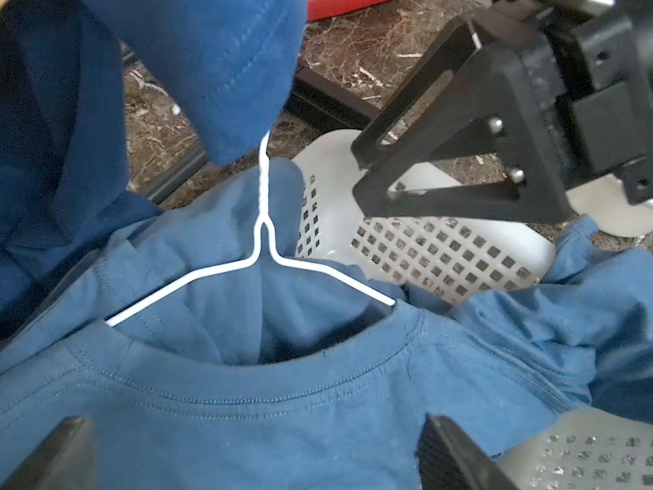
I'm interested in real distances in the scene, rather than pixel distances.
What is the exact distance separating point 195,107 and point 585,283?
0.254 m

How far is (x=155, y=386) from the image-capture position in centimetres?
21.2

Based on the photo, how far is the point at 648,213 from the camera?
0.416 metres

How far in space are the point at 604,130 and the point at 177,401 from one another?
20.6cm

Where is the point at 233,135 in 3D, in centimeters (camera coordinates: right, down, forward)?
(-2.6, -2.9, 11.7)

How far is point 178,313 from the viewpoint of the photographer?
23.2cm

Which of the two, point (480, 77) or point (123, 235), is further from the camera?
point (123, 235)

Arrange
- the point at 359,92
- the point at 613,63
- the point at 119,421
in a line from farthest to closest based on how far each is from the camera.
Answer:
the point at 359,92, the point at 119,421, the point at 613,63

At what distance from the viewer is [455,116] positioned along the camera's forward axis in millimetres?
168

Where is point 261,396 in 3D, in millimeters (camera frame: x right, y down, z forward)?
(-36, 72, 234)

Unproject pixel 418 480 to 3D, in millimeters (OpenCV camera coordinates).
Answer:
(47, 118, 265)

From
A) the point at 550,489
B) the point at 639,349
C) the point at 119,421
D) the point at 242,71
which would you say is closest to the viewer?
the point at 242,71

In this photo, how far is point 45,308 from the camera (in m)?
0.202

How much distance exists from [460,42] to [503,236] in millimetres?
144

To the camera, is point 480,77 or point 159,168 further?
point 159,168

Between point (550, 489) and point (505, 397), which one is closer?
point (505, 397)

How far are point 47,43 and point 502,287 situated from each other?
0.994 feet

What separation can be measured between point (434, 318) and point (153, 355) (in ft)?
0.510

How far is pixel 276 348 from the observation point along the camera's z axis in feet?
0.911

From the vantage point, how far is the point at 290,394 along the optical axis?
240 millimetres

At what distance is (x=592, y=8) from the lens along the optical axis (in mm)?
153

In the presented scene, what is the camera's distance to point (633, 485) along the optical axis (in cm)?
28.2

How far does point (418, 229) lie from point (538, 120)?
0.184 m
